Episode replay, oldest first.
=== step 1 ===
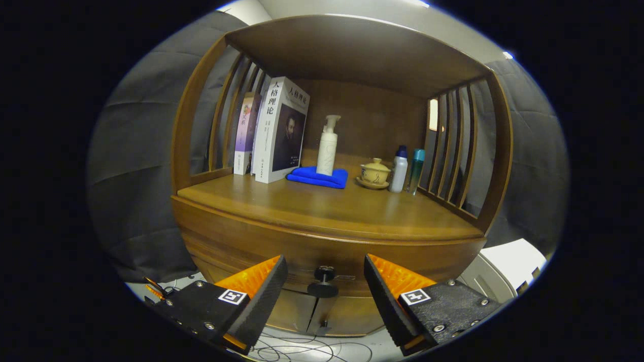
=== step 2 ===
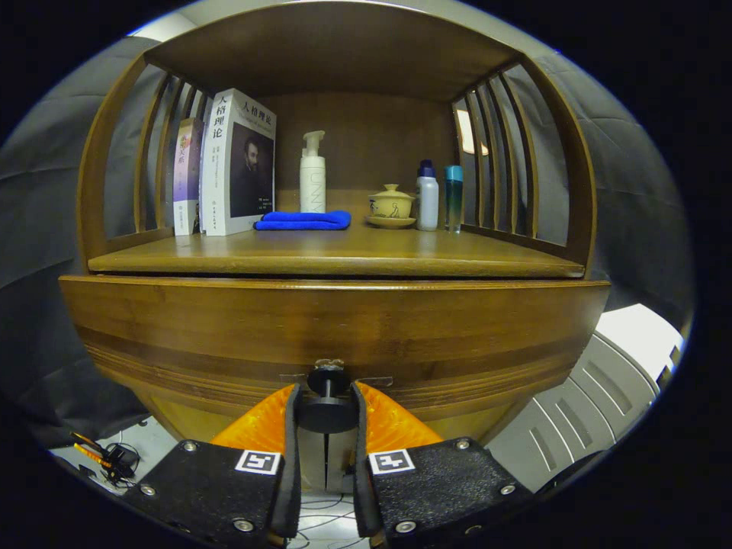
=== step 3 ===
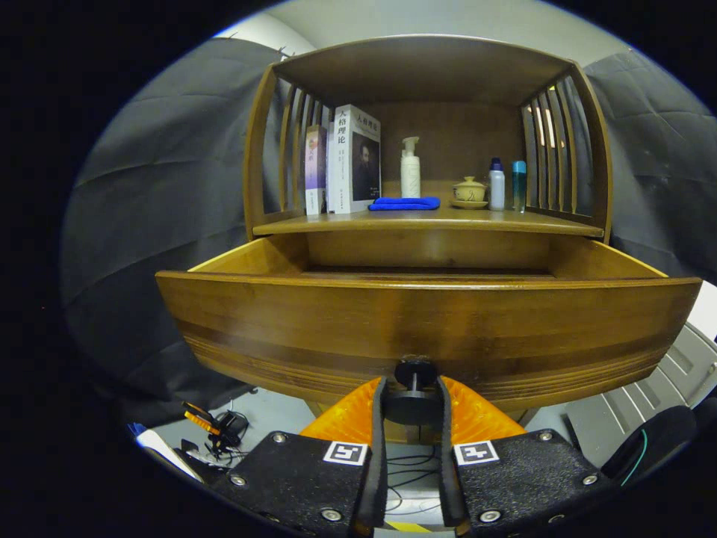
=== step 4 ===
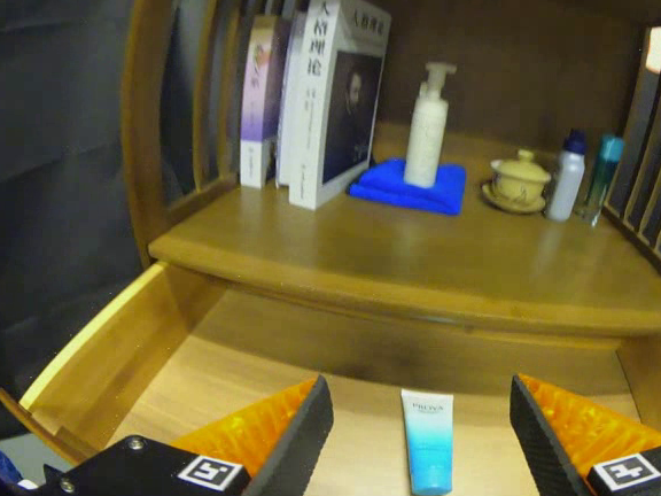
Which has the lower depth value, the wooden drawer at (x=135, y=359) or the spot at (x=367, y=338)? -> the wooden drawer at (x=135, y=359)
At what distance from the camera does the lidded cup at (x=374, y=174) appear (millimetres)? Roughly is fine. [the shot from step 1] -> 385mm
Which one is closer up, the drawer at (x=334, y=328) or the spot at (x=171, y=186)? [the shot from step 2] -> the drawer at (x=334, y=328)
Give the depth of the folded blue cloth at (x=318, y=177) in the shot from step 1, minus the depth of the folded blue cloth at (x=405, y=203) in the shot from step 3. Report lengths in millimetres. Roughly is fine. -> -102mm
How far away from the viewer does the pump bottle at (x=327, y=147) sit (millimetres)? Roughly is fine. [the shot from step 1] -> 405mm
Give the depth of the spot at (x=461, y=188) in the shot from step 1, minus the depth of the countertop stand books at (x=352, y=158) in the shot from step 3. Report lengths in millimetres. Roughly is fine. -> -175mm
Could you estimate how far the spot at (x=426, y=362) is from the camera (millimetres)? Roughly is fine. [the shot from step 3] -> 139mm
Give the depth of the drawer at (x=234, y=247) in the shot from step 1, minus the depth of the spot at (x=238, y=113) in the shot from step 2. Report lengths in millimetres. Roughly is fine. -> -62mm
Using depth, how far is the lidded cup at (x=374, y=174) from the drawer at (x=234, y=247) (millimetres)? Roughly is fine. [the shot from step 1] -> 339mm
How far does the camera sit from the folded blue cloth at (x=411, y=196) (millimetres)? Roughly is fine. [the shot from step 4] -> 431mm
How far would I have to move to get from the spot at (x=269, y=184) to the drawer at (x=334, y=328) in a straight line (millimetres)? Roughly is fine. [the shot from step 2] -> 370mm
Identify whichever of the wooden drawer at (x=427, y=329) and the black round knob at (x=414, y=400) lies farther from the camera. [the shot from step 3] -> the wooden drawer
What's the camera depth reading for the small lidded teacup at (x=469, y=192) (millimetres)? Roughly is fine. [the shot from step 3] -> 449mm
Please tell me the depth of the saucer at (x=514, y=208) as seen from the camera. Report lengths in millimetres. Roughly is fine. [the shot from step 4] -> 423mm
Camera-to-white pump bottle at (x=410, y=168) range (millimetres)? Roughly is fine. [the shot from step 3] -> 488mm
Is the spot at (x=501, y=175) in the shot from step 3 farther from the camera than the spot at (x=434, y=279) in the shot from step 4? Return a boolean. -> true
